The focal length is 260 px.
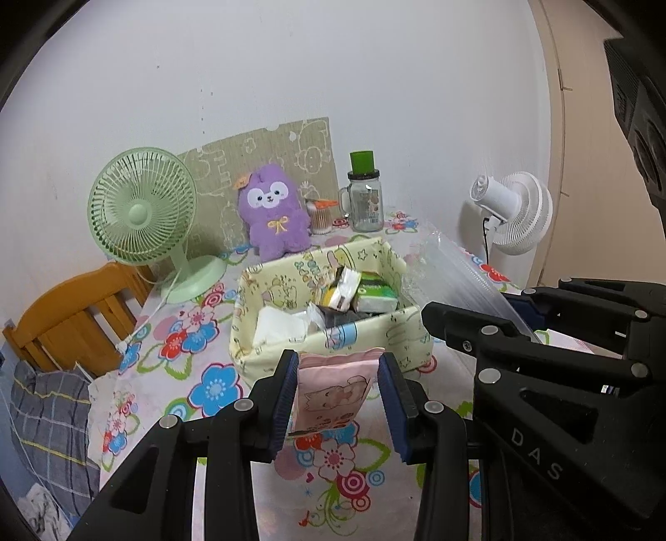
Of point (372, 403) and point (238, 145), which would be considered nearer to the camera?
point (372, 403)

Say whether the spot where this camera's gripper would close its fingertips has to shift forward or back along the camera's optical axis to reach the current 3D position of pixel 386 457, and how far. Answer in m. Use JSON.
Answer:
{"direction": "forward", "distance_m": 0.068}

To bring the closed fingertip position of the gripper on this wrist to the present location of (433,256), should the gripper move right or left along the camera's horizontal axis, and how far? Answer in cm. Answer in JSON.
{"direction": "right", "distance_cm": 5.0}

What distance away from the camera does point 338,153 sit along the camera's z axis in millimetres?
585

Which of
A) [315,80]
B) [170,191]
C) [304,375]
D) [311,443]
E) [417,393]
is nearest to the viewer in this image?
[417,393]

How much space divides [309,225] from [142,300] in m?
0.498

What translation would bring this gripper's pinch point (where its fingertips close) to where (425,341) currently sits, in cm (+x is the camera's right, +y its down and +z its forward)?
(9.0, 1.7, 11.3)

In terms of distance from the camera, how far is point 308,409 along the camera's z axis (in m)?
0.115

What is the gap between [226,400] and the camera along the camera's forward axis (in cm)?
27.0

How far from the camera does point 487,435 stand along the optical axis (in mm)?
56

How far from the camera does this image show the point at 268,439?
0.066 m

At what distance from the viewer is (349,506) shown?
165 mm

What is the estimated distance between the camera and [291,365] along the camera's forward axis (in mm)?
103

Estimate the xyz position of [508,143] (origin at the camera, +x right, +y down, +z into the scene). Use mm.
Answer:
(667, -569, 700)

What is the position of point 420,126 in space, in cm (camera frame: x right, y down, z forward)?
(24.2, -47.3, 59.6)

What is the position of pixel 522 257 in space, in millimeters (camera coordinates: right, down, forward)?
(978, -174, 1080)

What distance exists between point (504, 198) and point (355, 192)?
0.462 metres

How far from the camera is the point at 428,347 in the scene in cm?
25.2

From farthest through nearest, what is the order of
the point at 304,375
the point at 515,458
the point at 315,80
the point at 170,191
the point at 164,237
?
the point at 315,80 → the point at 164,237 → the point at 170,191 → the point at 304,375 → the point at 515,458

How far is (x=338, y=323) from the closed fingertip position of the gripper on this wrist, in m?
0.147

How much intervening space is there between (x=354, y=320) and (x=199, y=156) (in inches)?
20.66

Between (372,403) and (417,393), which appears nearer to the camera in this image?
(417,393)

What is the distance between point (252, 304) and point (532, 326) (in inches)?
11.03

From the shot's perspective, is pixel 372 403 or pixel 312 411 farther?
pixel 372 403

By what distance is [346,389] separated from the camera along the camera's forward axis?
11.3 centimetres

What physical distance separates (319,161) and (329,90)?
195mm

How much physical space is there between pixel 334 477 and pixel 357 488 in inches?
0.96
